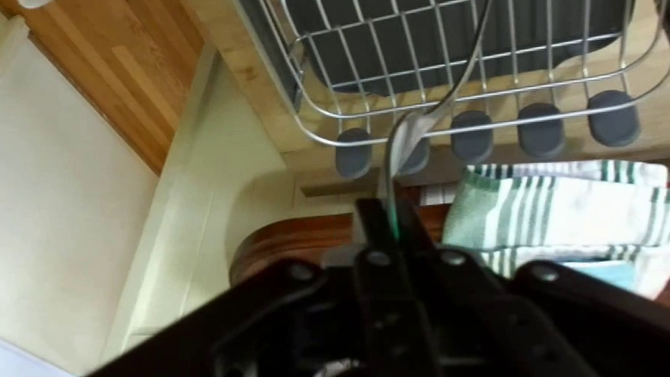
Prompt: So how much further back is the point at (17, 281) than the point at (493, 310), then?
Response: Depth difference is 148.7 cm.

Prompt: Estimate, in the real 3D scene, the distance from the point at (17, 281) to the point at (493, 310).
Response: Looks like 180.1 cm.

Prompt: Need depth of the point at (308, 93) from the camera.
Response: Approximately 60.2 cm.

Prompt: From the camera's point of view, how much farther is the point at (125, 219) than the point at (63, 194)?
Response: 31.2 cm behind.

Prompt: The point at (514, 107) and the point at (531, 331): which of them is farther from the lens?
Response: The point at (514, 107), I'd say.

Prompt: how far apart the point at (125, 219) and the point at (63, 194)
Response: Approximately 34.3 cm.

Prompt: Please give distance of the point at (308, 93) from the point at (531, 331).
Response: Around 52.4 cm, point to point.

